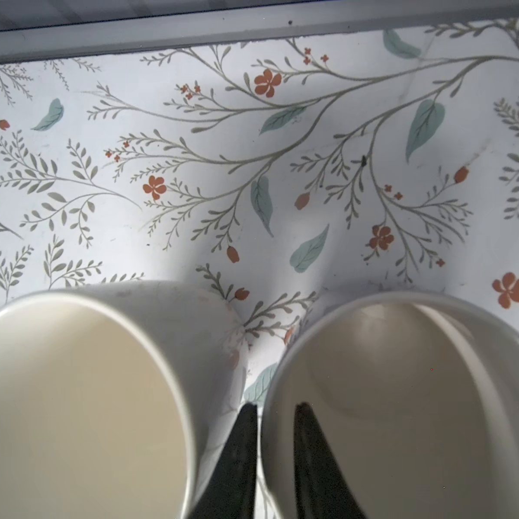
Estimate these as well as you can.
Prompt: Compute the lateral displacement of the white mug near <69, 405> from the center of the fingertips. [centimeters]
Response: Roughly 8.0 cm left for the white mug near <69, 405>.

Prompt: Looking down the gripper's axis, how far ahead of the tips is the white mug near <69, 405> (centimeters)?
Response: Roughly 1.6 cm.

